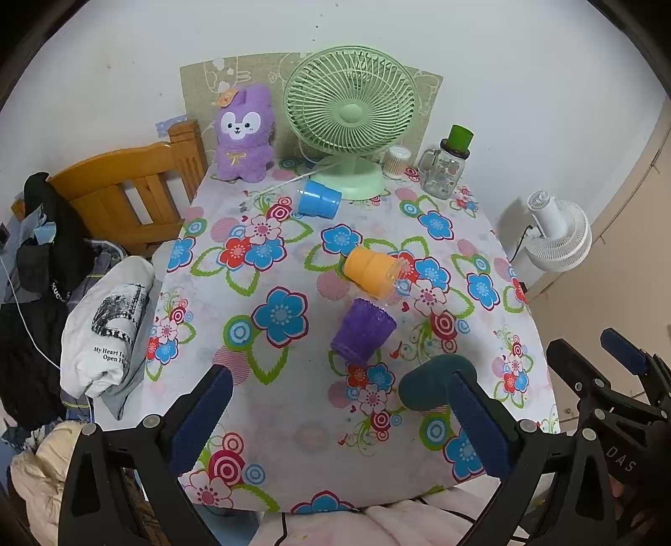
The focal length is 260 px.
What width must the gripper clear to close on the orange cup at (376,271)? Answer: Something like 81 mm.
What width must the gripper clear to close on the purple cup at (367,326)? Answer: Something like 62 mm.
what's the real distance the purple plush at (243,126) to the blue cup at (318,200) Answer: Around 242 mm, point to point.
Could you figure out which of the green fan and the purple plush is farther away? Answer: The purple plush, I'd say.
Depth to the orange cup at (376,271), please. Answer: It's 373 mm away.
What is the distance between the camera and the purple cup at (367,326)? Answer: I'd say 318 mm.
